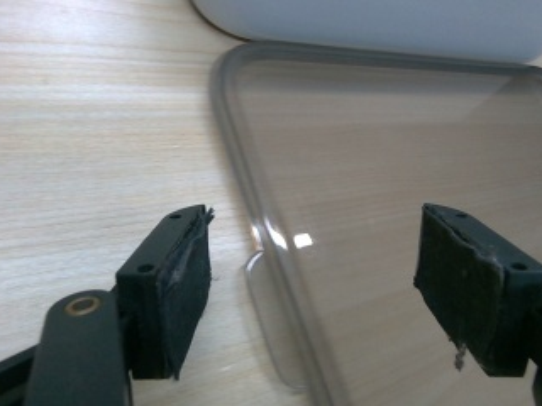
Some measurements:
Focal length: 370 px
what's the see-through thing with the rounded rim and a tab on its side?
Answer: A clear plastic container or lid
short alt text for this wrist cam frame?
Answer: Gripper over a clear plastic container
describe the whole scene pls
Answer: Two black gripper fingers reach in from the bottom left and right, over a pale wood-grain surface. Between and beyond them is a transparent, grey-tinted plastic piece with a rounded rim and a tab on its left side. Part of a smooth whitish object shows along the top edge.
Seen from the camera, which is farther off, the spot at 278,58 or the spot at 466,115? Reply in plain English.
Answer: The spot at 466,115 is the more distant one.
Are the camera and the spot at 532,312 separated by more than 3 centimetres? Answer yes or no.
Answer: yes
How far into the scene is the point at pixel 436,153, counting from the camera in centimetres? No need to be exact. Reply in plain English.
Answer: Maybe 20 centimetres.
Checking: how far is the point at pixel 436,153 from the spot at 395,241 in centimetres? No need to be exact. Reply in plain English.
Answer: Around 7 centimetres, point to point.
